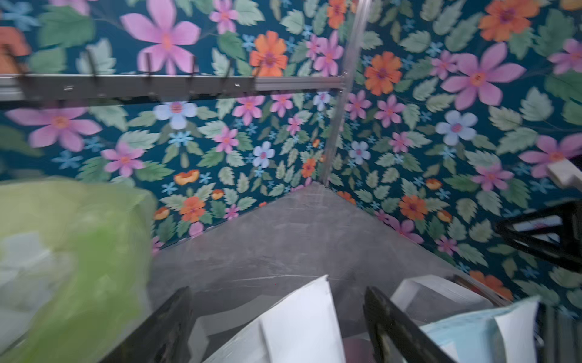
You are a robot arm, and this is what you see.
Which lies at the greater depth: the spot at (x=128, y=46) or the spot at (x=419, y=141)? The spot at (x=419, y=141)
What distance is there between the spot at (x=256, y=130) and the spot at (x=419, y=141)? About 21.2 inches
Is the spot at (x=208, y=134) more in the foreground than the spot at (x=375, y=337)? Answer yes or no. No
